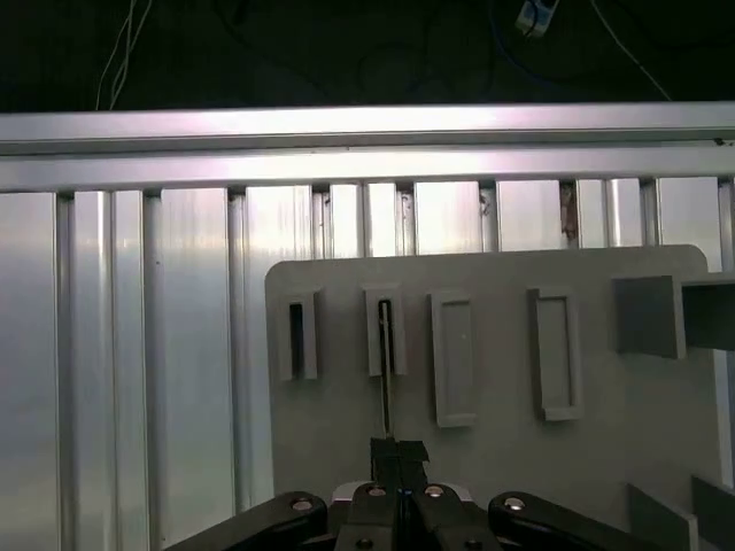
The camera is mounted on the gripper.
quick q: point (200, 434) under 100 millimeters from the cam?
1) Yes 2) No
2
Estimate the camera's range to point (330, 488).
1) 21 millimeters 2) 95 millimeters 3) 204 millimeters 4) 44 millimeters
3
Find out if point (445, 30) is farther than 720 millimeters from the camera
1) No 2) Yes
2
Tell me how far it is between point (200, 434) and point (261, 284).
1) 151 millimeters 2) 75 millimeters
2
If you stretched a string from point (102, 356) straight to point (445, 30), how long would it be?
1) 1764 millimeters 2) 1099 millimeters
2
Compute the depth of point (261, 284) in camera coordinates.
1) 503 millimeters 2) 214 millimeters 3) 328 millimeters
2
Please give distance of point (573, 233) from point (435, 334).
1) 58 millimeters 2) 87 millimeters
2
